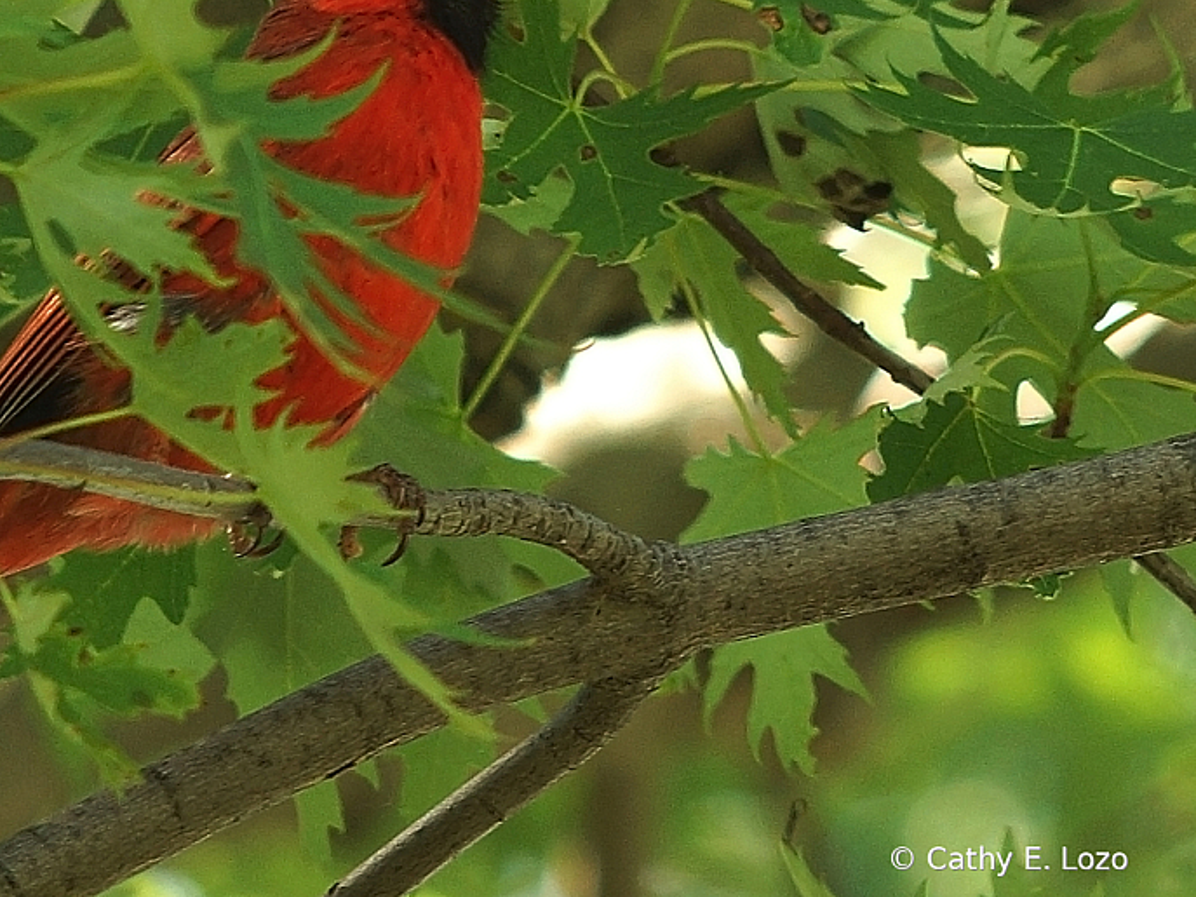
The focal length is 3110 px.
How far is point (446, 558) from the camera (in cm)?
59.9
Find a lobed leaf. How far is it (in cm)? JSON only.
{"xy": [589, 136], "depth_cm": 52.2}
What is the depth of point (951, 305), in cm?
59.4
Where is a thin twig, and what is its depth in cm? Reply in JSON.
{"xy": [241, 504], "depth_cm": 46.9}
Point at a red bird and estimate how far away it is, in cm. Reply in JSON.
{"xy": [51, 371], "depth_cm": 59.1}
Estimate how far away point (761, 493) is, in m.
0.611
